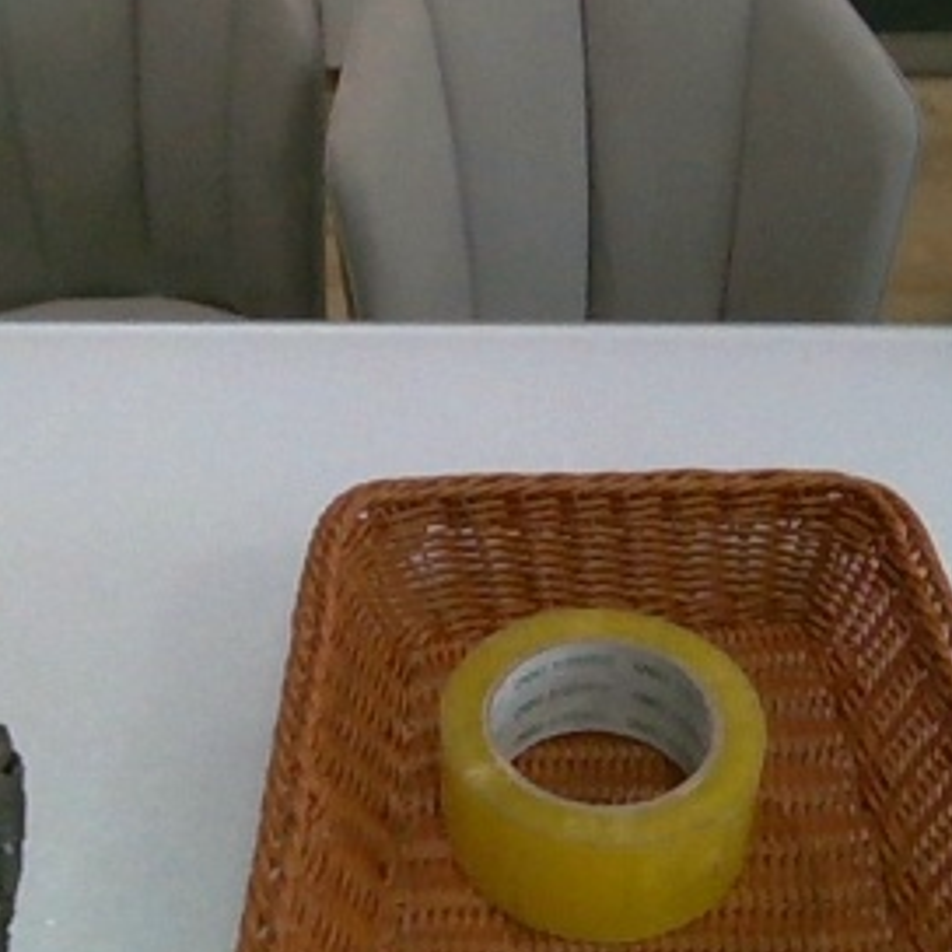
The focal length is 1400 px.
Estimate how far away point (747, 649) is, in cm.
58.8
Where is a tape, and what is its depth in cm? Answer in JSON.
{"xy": [575, 869], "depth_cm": 44.8}
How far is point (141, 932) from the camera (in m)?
0.487
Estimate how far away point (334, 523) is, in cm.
56.9
